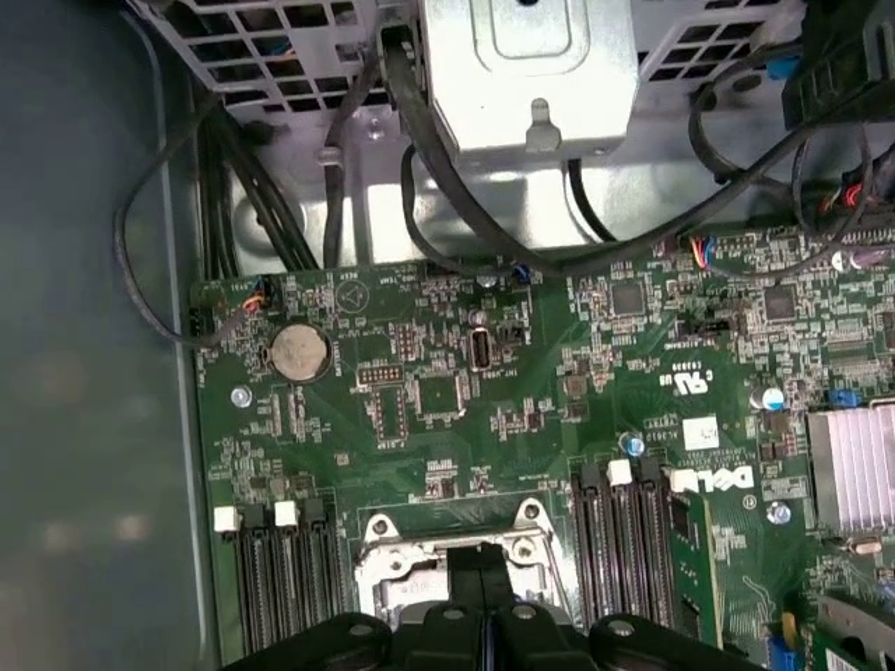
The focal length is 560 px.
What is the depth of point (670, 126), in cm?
22.4
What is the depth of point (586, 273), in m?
0.21
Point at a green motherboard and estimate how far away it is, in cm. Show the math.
Position in the image: (402, 408)
Opposite edges: (204, 456), (814, 456)
Span in the image = 814 - 204 = 610 px
Physical span ≈ 22.8 cm
Distance = focal length * physical span / span in the image = 560 * 22.8 / 610 = 20.9 cm
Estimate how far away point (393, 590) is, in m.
0.20
